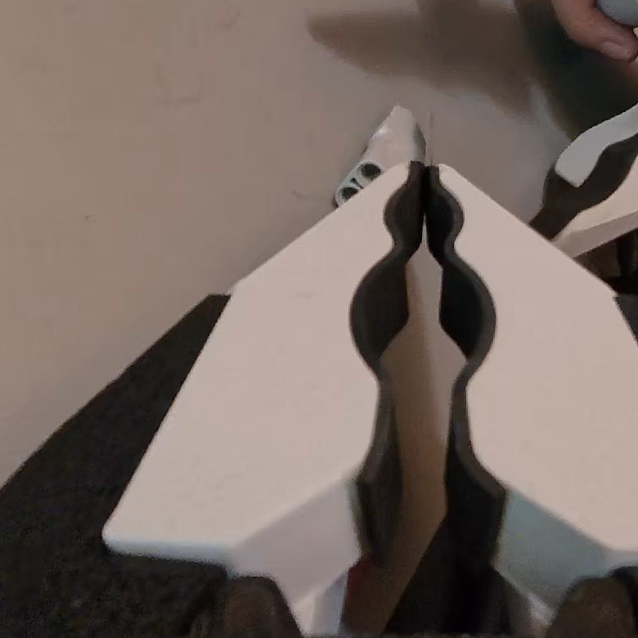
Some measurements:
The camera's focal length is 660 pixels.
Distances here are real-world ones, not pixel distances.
The segment joining the spot at pixel 160,572 and the spot at pixel 59,330 has a length of 62 mm.
The distance between the lens and the spot at pixel 59,330 is 119 mm.
In this photo, of the spot at pixel 446,612 and the spot at pixel 160,572, the one closer to the camera is the spot at pixel 160,572.
Of the spot at pixel 227,534 and the spot at pixel 269,253, the camera is closer to the spot at pixel 227,534.
The Euclidean distance from the spot at pixel 269,253 to the spot at pixel 278,204 measures 12 mm.
Seen from the camera, the spot at pixel 278,204 lies at a depth of 150 mm.
The spot at pixel 185,140 lies at roughly 140 mm from the camera.
